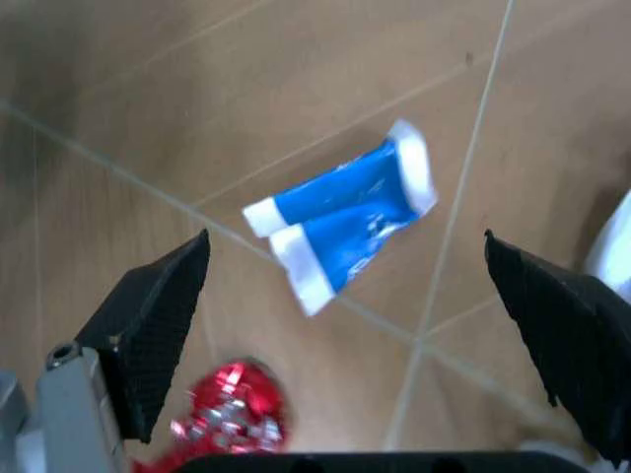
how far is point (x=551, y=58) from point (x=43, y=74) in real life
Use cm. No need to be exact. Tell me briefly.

54cm

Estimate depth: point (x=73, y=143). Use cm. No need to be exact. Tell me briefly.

Depth: 34cm.

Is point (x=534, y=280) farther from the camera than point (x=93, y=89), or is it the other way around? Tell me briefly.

That's point (x=93, y=89).

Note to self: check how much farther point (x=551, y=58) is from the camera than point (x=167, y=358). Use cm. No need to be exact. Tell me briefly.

It's 19cm farther away.

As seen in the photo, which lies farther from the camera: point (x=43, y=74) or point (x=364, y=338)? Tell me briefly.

Point (x=43, y=74) is further away.

